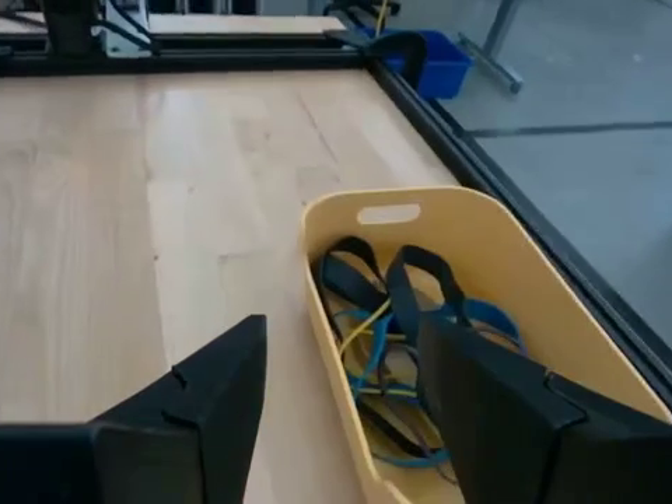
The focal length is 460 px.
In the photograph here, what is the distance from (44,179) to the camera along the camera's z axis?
37.0cm

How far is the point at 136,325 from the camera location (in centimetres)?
29.0

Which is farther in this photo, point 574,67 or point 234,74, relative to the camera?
point 574,67

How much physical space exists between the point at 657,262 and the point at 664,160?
87.0 cm

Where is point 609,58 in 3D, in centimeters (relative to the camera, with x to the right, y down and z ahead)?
(191.5, -136.6, 335.3)

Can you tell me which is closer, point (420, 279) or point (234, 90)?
point (420, 279)

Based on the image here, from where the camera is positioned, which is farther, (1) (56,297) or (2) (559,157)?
(2) (559,157)

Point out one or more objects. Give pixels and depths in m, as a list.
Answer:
- bin [506, 293]: 0.311 m

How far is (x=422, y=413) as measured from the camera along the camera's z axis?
0.271 metres

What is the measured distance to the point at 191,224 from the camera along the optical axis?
0.363 meters

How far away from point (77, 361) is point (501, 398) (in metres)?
0.269

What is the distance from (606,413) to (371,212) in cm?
25.8

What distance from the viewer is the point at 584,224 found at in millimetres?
1927

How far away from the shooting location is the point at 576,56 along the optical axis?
129.30 inches

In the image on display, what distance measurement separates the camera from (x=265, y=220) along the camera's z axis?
0.381 m

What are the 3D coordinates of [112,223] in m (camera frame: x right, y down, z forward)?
(-0.179, -0.023, 0.349)

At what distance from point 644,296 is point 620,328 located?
1610 mm

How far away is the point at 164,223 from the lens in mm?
358
